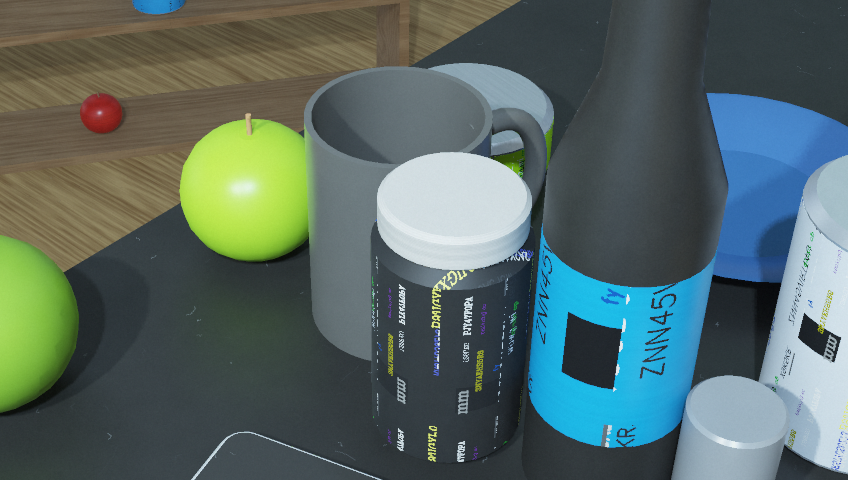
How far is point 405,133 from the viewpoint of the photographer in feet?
1.939

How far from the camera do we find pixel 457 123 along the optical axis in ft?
1.888

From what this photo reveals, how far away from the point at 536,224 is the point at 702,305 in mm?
201

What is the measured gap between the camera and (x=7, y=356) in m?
0.511

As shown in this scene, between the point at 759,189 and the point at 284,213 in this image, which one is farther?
the point at 759,189

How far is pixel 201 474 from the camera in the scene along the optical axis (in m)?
0.513

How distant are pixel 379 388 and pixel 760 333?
18.2cm

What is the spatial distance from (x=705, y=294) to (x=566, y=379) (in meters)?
0.057

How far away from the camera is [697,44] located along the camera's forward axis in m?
0.405

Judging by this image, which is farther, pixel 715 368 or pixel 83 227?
pixel 83 227

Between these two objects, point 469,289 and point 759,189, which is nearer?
point 469,289

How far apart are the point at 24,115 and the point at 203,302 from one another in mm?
1886

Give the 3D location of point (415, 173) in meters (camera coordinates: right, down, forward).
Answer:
(-0.003, -0.024, 0.490)

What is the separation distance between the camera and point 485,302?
47.6 centimetres

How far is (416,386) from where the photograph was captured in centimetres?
50.2

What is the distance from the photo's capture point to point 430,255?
465 millimetres

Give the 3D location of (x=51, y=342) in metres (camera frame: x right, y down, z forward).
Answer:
(-0.145, 0.040, 0.523)
